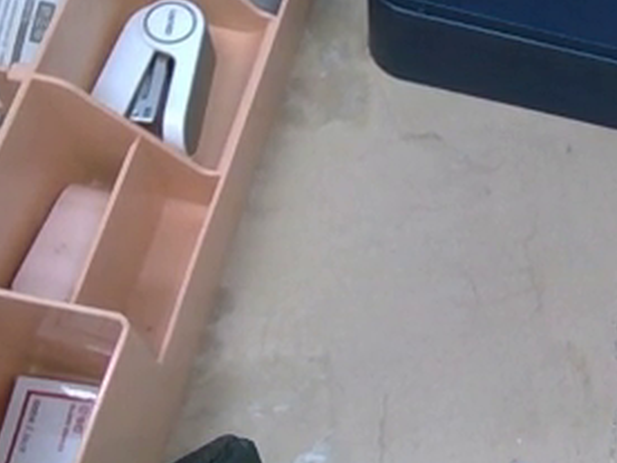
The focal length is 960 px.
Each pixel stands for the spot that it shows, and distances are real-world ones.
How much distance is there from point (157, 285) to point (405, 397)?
0.361 ft

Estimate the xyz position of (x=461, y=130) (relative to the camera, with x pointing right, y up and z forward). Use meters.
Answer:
(0.073, 0.048, 0.457)

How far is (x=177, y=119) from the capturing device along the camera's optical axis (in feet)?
1.34

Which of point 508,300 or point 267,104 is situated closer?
point 508,300

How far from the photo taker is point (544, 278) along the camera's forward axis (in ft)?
1.38

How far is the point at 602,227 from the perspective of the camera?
43.0cm

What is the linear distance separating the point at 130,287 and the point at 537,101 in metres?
0.20

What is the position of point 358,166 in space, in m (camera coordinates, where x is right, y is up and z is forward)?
(0.025, 0.030, 0.453)

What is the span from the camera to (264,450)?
400mm

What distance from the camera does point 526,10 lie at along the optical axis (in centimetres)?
48.2

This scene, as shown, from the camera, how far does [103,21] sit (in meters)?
0.42

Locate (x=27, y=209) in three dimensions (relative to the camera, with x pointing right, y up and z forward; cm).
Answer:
(-9.8, 0.7, 38.9)

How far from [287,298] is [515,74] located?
144 mm

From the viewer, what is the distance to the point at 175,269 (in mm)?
420

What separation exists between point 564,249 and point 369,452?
126mm

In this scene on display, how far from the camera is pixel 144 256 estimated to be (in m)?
0.42

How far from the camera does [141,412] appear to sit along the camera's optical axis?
36.1 cm

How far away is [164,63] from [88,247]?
8.3 cm

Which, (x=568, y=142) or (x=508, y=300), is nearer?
(x=508, y=300)
